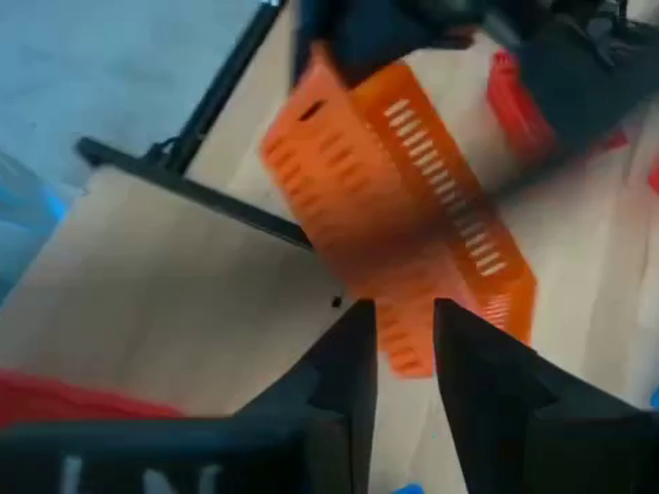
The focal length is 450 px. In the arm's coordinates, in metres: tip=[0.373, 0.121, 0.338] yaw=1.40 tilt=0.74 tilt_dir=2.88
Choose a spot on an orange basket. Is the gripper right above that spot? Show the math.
Orange basket: at (394, 206)
Going straight down, the gripper lands at: (347, 396)
Gap right in the picture ≈ 0.006 m
Gap up in the picture ≈ 0.060 m
Picture right, in the arm's axes = (cos(yaw), sin(yaw)) = (cos(1.40), sin(1.40)) = (0.170, 0.985)
Picture up, in the arm's axes = (-sin(yaw), cos(yaw)) = (-0.985, 0.170)
Move = gap right · picture right + gap up · picture up = 0.006 · (0.170, 0.985) + 0.060 · (-0.985, 0.170) = (-0.058, 0.016) m
Target = tip + move = (0.373, 0.121) + (-0.058, 0.016) = (0.315, 0.137) m
Length of the move = √((-0.058)² + 0.016²) = 0.060 m
Lined up (within 0.02 m)? 0.060 ≥ 0.02, so no
